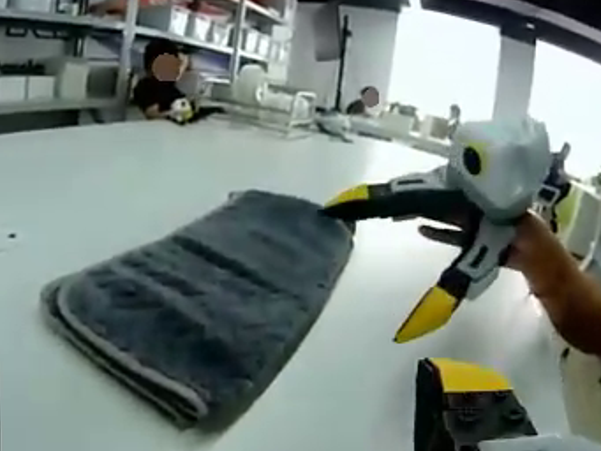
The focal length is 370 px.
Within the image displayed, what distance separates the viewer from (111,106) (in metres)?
2.292

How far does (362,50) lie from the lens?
6.005 meters

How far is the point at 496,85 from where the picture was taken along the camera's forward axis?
212.49 inches

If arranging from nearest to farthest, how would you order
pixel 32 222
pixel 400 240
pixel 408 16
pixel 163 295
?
1. pixel 163 295
2. pixel 32 222
3. pixel 400 240
4. pixel 408 16

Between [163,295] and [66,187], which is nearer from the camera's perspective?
[163,295]

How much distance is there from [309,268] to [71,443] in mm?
277

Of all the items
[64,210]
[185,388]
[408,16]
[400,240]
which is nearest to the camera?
[185,388]

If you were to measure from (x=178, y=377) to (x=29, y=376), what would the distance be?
100 millimetres

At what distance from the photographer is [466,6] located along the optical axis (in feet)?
16.507

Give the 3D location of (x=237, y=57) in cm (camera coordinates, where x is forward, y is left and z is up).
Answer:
(353.0, 59.1, 172.7)

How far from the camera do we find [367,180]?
94.4cm

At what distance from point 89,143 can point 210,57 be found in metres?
3.627

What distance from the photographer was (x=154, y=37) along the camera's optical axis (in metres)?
2.666

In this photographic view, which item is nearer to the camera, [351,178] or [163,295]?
[163,295]

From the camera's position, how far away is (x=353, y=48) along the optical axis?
6.043 m

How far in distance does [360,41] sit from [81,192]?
6.488 meters

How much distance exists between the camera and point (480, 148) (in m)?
0.266

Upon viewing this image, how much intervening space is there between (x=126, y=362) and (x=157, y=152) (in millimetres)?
690

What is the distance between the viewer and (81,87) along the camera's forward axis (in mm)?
2199

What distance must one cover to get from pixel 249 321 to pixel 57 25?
297.4 cm

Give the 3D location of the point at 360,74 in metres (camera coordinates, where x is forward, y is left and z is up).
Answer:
(6.104, -1.145, 2.556)

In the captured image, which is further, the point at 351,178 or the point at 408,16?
the point at 408,16

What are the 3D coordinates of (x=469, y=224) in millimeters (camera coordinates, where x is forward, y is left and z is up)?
(307, -151, -1)
